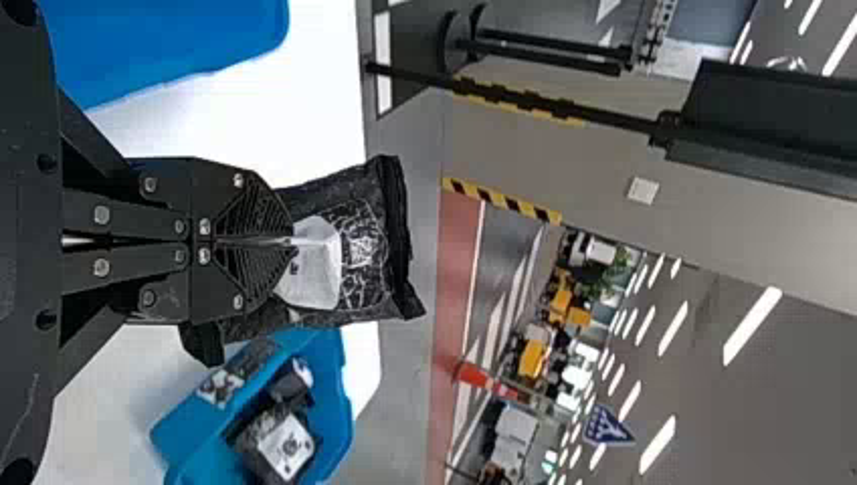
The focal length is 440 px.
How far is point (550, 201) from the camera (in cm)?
254.9
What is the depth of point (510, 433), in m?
7.497
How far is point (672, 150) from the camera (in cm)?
147.4
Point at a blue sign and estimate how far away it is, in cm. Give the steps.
Location: (605, 431)
Edges: (609, 409), (609, 445)
Apparent span = 445 - 409 = 36 px
Physical span ≈ 38.4 cm
Distance = focal length * physical span / apparent span = 440 * 38.4 / 36 = 469.3 cm
